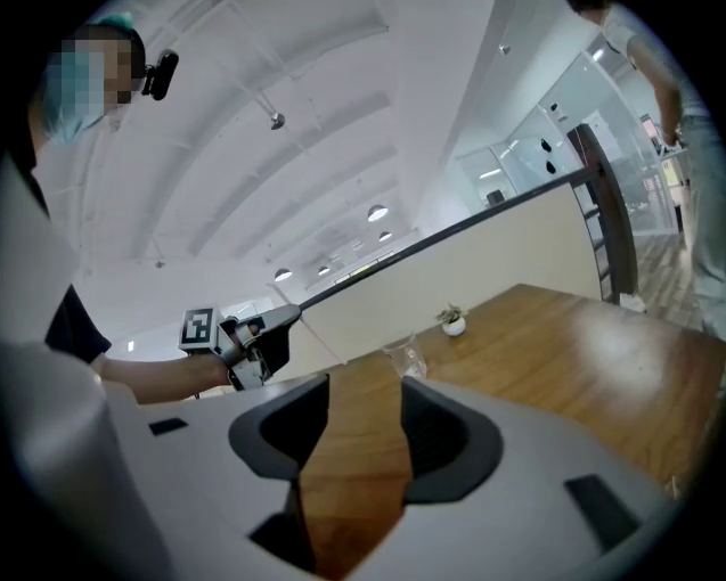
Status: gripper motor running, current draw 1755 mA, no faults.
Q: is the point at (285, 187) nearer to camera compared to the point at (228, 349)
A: nope
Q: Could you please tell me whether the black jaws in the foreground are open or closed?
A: The black jaws are open, with a gap between them.
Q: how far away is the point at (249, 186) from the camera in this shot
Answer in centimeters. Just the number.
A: 287
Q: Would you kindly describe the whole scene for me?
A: This is a wide-angle view of a bright indoor space with a white ceiling and hanging lamps. A wooden table holds a clear cup and a small potted plant, with a light-coloured partition behind it. A person in a face mask is on the left using a hand-held gripper, and another person stands on the right.
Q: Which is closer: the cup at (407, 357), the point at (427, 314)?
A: cup at (407, 357)
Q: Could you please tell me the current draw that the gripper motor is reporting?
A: The gripper motor is reporting a current draw of 1755 mA.
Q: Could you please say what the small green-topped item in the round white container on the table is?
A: A small potted plant.
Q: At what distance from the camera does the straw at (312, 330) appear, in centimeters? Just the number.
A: 67
